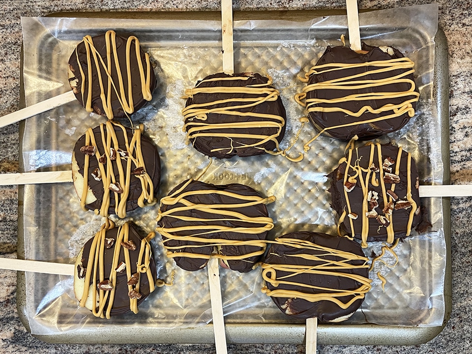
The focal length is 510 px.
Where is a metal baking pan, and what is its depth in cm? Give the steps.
Pixel: (238, 323)
Endpoints: (20, 222), (448, 222)
Span in pixels = 448 - 20 = 428 px
True span ~ 34.2 cm
Distance = focal length * true span / span in pixels = 510 * 34.2 / 428 = 40.8 cm
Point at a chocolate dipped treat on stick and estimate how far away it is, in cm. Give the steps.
Pixel: (375, 193)
Endpoints: (371, 143), (380, 240)
Span in pixels = sqrt((380 - 371)**2 + (240 - 143)**2) = 97 px
True span ~ 7.3 cm
Distance = focal length * true span / span in pixels = 510 * 7.3 / 97 = 38.4 cm
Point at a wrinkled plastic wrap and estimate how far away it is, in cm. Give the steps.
Pixel: (259, 173)
Endpoints: (26, 170), (445, 158)
Span in pixels = sqrt((445 - 26)**2 + (170 - 158)**2) = 419 px
True span ~ 33.9 cm
Distance = focal length * true span / span in pixels = 510 * 33.9 / 419 = 41.3 cm
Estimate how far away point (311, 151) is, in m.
0.413
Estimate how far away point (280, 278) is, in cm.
38.4
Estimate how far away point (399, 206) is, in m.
0.381
